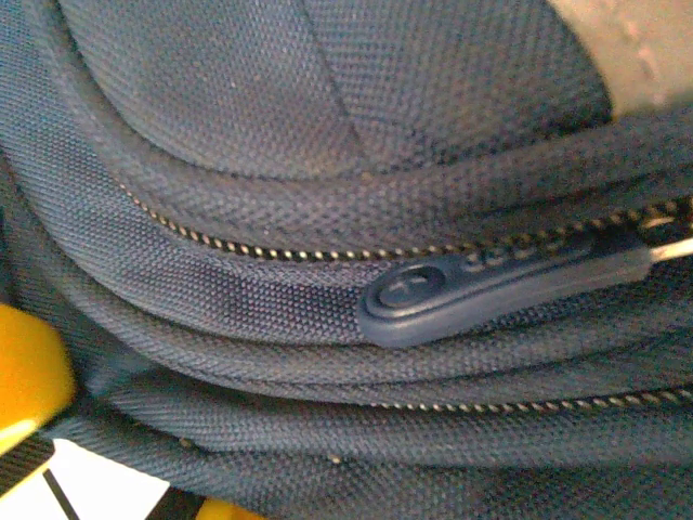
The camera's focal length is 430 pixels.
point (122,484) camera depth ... 150 millimeters
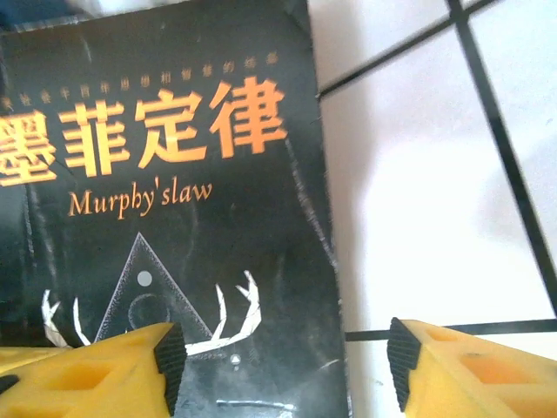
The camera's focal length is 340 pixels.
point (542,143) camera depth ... 100 millimeters
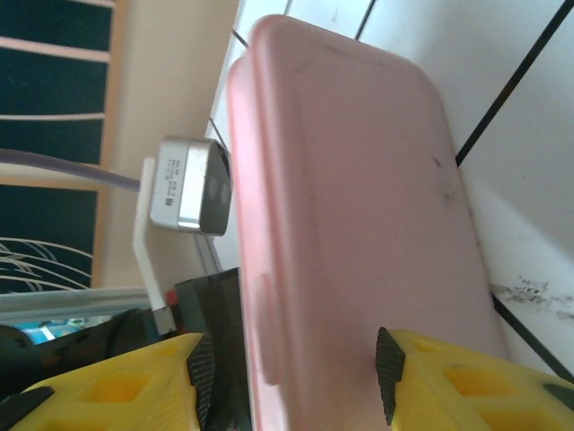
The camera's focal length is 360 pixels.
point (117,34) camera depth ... 371 millimeters
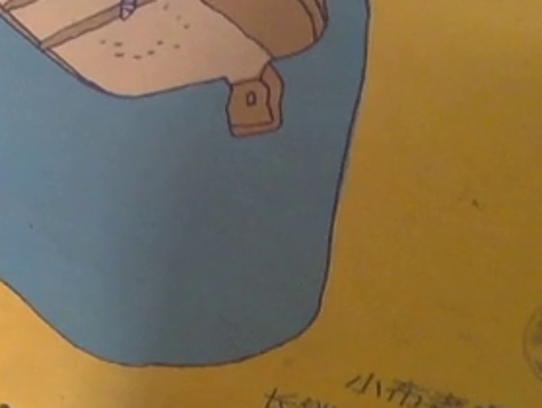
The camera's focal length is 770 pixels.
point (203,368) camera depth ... 93 millimeters
